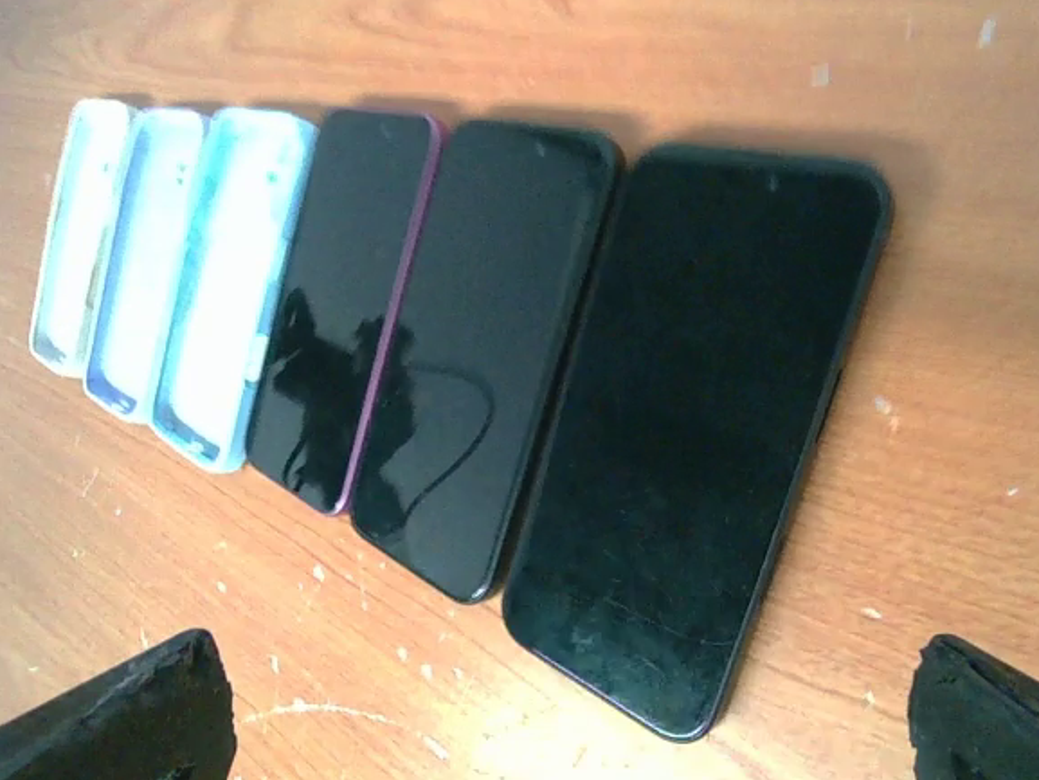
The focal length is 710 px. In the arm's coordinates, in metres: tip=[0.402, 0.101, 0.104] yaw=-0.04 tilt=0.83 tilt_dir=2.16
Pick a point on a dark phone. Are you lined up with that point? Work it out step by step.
Dark phone: at (375, 161)
Spot straight below the gripper: (764, 604)
Gap right in the picture ≈ -0.130 m
Gap up in the picture ≈ 0.149 m
Picture right, in the arm's axes = (cos(yaw), sin(yaw)) = (cos(-0.04), sin(-0.04)) = (0.999, -0.040)
Picture up, in the arm's axes = (-sin(yaw), cos(yaw)) = (0.040, 0.999)
Move = gap right * picture right + gap up * picture up = -0.130 * (0.999, -0.040) + 0.149 * (0.040, 0.999) = (-0.124, 0.154) m
Goal = tip + move = (0.402, 0.101) + (-0.124, 0.154) = (0.278, 0.255) m
Length of the move = sqrt((-0.124)^2 + 0.154^2) = 0.198 m
Lined up (within 0.02 m)? 0.198 >= 0.02, so no
